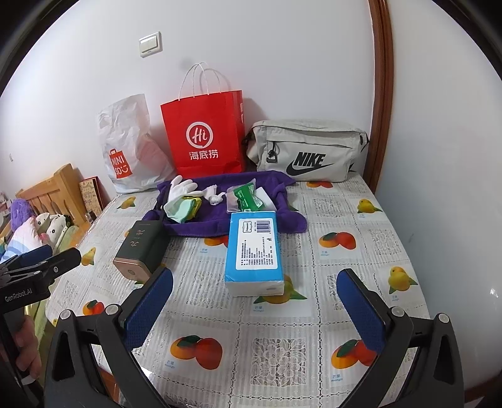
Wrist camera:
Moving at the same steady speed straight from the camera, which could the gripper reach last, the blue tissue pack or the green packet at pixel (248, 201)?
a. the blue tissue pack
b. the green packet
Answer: b
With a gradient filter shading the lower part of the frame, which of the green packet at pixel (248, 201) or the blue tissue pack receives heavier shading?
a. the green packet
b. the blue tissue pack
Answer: b
